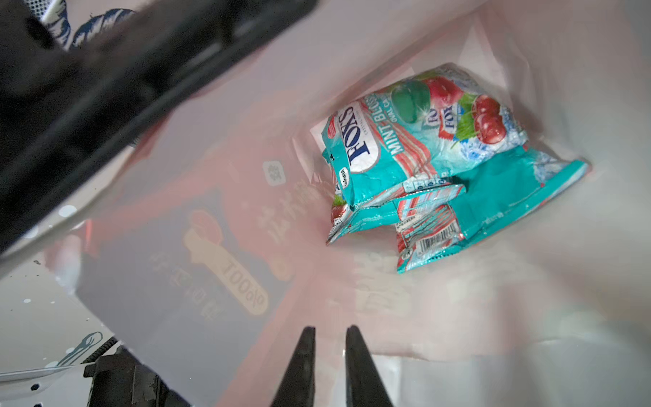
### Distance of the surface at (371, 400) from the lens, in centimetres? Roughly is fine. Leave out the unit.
6

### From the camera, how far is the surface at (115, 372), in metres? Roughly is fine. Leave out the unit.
0.29

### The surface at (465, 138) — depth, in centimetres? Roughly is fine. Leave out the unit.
16

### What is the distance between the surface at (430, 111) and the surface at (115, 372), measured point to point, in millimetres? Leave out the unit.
419

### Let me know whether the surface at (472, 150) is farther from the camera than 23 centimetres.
no

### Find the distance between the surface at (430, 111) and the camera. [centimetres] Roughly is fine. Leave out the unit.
17

